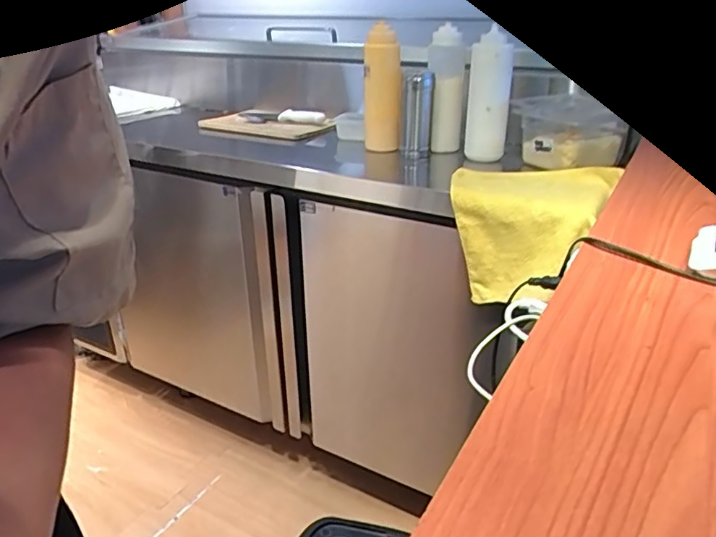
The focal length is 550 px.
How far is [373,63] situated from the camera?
105.2 cm

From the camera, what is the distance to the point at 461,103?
40.42 inches

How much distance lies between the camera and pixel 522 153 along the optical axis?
1003 millimetres

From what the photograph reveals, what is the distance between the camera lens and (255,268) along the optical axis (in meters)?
1.17

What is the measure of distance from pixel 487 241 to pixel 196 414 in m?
1.18

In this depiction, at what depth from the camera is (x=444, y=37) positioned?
1.02 metres

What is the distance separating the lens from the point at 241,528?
4.285ft

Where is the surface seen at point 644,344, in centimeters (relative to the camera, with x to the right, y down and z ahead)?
(18.3, 4.8, 35.2)

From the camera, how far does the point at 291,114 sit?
51.18 inches

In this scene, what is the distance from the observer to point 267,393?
1.30 metres

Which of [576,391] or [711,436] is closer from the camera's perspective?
[711,436]

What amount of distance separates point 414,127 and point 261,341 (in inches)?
22.81

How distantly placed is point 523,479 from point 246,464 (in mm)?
1370

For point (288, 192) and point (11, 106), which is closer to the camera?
point (11, 106)

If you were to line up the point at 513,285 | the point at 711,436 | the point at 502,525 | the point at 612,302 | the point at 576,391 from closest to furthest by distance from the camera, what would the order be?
1. the point at 502,525
2. the point at 711,436
3. the point at 576,391
4. the point at 612,302
5. the point at 513,285

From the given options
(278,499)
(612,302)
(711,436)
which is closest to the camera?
(711,436)

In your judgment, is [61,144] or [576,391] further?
[576,391]

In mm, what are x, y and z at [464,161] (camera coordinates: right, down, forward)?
(204, -204, 1051)

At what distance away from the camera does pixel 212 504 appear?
1364 mm

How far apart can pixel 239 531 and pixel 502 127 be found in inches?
42.26

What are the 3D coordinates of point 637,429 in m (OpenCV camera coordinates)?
(0.143, 0.083, 0.282)

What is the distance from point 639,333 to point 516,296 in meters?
0.24

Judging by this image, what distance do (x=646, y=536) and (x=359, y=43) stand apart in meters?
1.17
